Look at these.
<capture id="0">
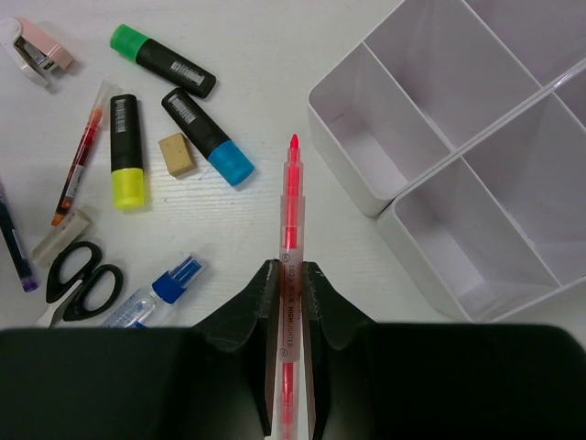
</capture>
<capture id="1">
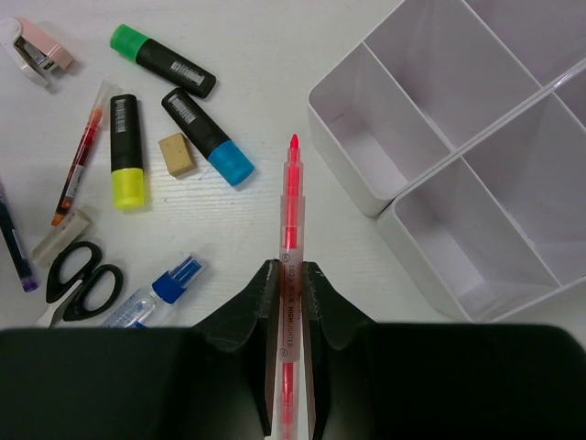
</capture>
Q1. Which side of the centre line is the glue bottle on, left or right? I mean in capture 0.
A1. Left.

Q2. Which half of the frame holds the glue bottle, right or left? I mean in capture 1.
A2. Left.

